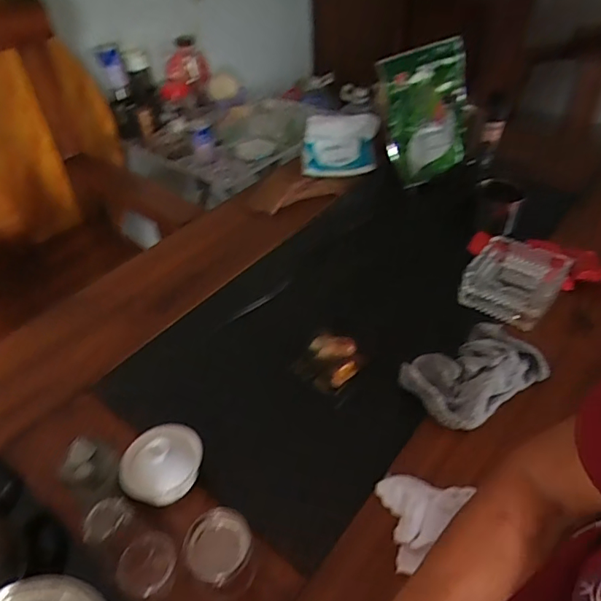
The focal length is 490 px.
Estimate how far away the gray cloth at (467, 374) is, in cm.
64.5
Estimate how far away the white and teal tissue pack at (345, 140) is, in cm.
105.0
